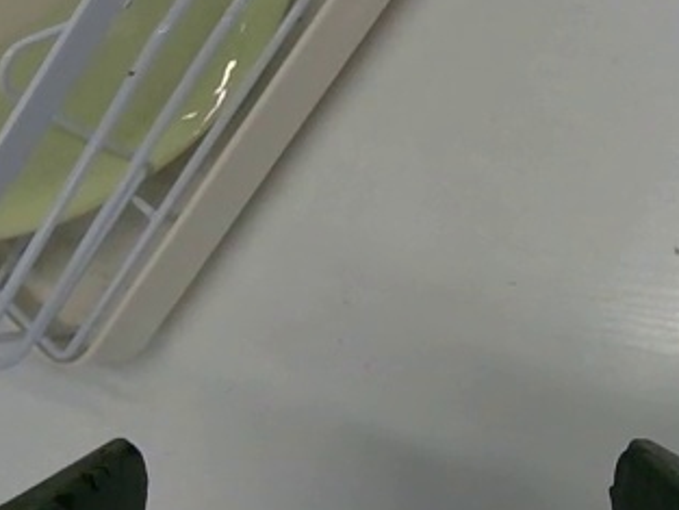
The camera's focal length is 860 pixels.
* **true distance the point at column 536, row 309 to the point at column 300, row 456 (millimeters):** 103
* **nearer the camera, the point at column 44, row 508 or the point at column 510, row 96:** point at column 44, row 508
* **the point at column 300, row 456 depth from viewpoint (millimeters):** 313
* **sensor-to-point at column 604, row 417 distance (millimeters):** 272
